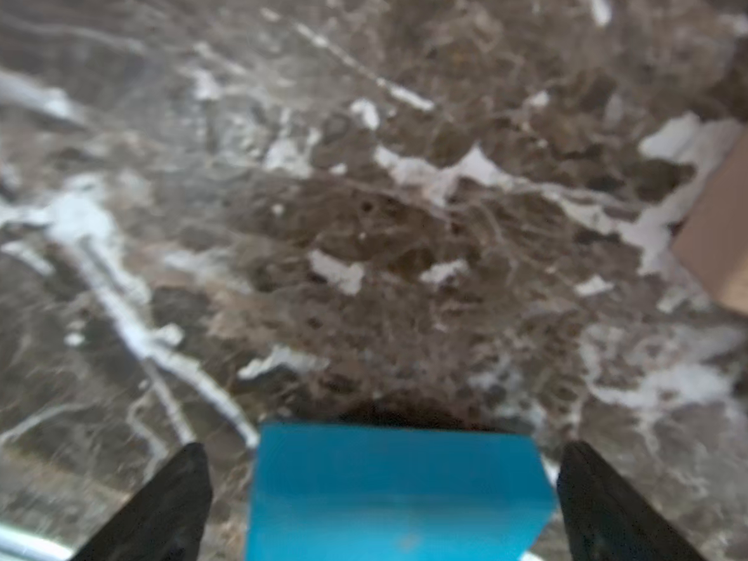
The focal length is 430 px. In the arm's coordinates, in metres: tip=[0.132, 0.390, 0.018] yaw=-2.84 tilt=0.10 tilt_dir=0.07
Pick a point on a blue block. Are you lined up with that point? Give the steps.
Blue block: pixel (392, 502)
Spot straight below the gripper: (386, 469)
Error right in the picture ≈ 0.001 m
Error up in the picture ≈ 0.005 m, ignoring height (the point only appears below the landing spot because of the viewpoint)
Picture right, in the arm's axes = (cos(yaw), sin(yaw)) = (cos(-2.84), sin(-2.84)) = (-0.955, -0.297)
Picture up, in the arm's axes = (-sin(yaw), cos(yaw)) = (0.297, -0.955)
Move = error right · picture right + error up · picture up = 0.001 · (-0.955, -0.297) + 0.005 · (0.297, -0.955) = (0.001, -0.005) m
New position = tip + move = (0.132, 0.390) + (0.001, -0.005) = (0.133, 0.385) m
Distance to move = √(0.001² + (-0.005)²) = 0.005 m
Lined up (within 0.02 m)? 0.005 < 0.02, so yes
